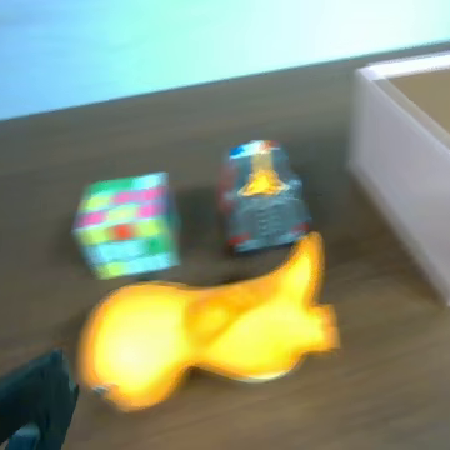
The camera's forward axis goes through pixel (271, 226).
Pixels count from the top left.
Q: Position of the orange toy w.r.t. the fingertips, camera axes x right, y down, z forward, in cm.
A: (-1.6, 2.2, 12.0)
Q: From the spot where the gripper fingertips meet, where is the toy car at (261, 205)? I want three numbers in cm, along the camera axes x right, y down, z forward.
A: (-0.5, -4.8, 18.2)
